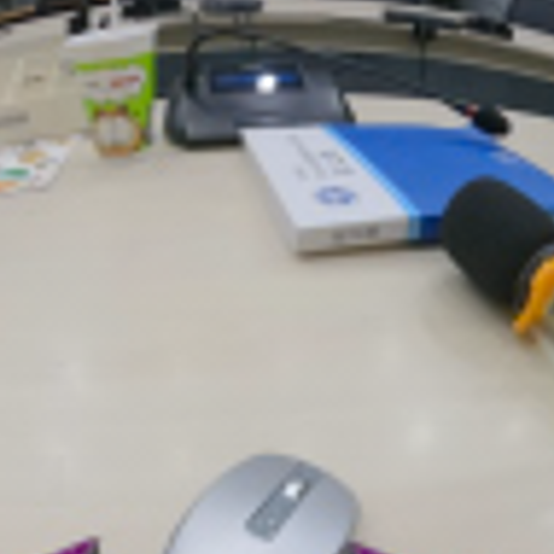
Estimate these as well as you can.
Between the spot at x=329, y=277 and the spot at x=230, y=160, the object deeper in the scene is the spot at x=230, y=160.
Seen from the camera, the spot at x=422, y=346 lies at a depth of 29.5 centimetres.
The spot at x=253, y=416 lies at roughly 24.8 centimetres from the camera.
The spot at x=218, y=49 and the spot at x=463, y=78 differ in depth, and the closer of them is the spot at x=218, y=49.
